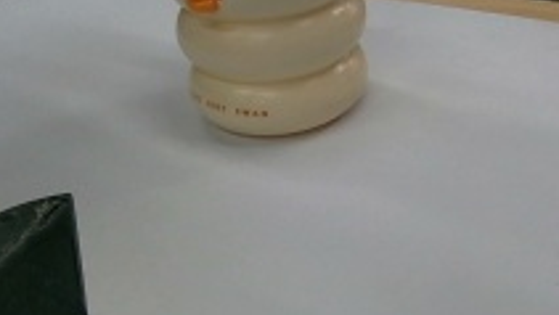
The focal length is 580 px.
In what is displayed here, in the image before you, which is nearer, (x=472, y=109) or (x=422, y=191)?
(x=422, y=191)

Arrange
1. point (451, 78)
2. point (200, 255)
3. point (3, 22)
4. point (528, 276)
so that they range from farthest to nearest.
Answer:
1. point (3, 22)
2. point (451, 78)
3. point (200, 255)
4. point (528, 276)

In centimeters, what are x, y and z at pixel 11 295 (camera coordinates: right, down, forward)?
(-3.4, 1.8, 7.4)

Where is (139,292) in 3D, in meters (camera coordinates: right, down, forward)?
(-0.056, 0.054, 0.229)

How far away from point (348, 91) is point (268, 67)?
5.0cm

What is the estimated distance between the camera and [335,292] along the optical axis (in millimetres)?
217

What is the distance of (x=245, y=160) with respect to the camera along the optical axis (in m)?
0.300

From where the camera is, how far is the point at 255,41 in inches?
11.01

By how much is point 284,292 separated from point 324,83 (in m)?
0.123

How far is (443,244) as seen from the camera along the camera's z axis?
231 millimetres

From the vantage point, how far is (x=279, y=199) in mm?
268

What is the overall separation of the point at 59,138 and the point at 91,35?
0.552 feet

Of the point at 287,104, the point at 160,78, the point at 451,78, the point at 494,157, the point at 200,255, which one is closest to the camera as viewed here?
the point at 200,255

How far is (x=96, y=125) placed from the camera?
0.350m

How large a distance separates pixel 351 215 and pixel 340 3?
0.108 metres

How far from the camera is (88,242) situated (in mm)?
259

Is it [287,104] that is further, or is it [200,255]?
[287,104]

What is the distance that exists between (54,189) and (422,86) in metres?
0.215

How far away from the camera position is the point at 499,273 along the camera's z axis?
8.43 inches

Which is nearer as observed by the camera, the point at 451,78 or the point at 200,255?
the point at 200,255

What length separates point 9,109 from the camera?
38.1 centimetres

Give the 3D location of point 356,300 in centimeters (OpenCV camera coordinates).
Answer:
(2.9, 5.3, 21.2)

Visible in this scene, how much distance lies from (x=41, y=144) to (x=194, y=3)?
0.137 m
